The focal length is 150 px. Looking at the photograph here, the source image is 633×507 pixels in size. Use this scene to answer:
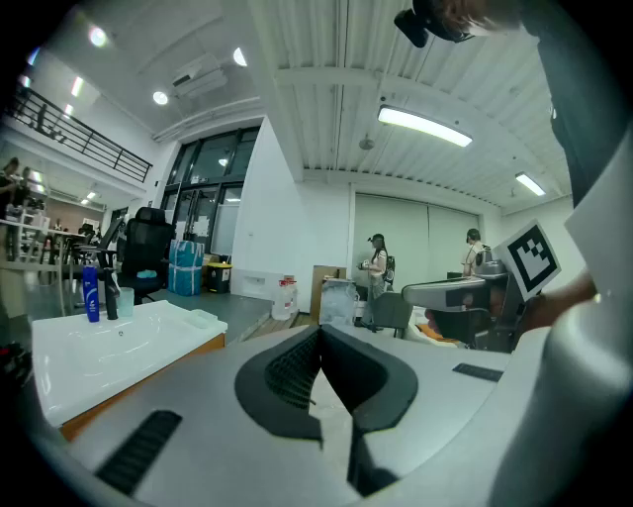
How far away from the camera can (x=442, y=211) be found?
2.778 meters

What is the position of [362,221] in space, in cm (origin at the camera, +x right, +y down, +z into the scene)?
(88.3, -61.7, 284.2)

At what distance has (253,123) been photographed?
3.208 m

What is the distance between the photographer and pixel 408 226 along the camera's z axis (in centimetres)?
279.7

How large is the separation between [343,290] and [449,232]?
2.869m

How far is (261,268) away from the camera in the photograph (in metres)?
2.751

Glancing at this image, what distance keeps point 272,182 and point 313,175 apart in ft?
2.823

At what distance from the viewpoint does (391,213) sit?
9.308ft

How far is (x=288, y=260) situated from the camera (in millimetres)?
2747

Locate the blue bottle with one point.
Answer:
(91, 293)

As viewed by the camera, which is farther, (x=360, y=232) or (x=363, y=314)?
(x=360, y=232)

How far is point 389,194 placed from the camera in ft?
9.223

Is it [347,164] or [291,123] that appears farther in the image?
[347,164]

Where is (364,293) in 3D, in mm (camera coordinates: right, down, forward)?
(825, 723, 2519)

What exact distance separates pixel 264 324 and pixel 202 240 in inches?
113.89

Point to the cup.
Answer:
[126,299]

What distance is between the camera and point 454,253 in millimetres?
2685

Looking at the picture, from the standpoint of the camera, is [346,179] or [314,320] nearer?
[314,320]

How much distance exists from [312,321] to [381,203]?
2602 millimetres
